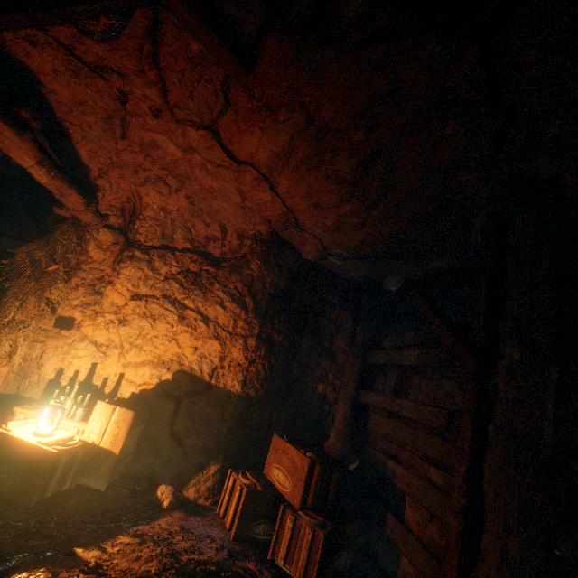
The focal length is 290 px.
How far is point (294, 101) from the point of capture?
8.45 ft

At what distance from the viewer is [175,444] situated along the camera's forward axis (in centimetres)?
484

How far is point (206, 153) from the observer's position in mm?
3576

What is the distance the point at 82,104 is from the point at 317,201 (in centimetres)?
312

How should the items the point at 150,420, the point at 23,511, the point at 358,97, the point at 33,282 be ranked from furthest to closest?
the point at 150,420 → the point at 33,282 → the point at 23,511 → the point at 358,97

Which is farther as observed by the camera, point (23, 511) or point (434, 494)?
point (23, 511)

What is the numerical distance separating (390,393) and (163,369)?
3.94m

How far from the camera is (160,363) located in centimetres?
530

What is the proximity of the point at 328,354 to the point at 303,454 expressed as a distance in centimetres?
233

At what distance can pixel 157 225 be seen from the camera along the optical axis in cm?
511

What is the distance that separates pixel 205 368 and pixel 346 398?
2.64 metres

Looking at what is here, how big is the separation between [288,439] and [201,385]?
1.84 m

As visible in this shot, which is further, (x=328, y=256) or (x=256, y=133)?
(x=328, y=256)

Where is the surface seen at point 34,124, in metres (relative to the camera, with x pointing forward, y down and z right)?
(3.31, -1.89, -2.91)

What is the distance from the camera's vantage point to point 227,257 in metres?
5.65

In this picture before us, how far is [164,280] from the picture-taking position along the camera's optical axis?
545cm

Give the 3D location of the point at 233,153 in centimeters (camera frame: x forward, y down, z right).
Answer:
(335, -158, -64)

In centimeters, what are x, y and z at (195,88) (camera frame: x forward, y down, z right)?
(278, -193, -90)

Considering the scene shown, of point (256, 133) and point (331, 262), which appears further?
point (331, 262)

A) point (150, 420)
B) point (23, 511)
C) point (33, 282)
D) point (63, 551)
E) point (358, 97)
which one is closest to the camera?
point (358, 97)

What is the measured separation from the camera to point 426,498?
303cm

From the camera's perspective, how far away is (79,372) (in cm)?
509

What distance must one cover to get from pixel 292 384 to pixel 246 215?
10.9 feet
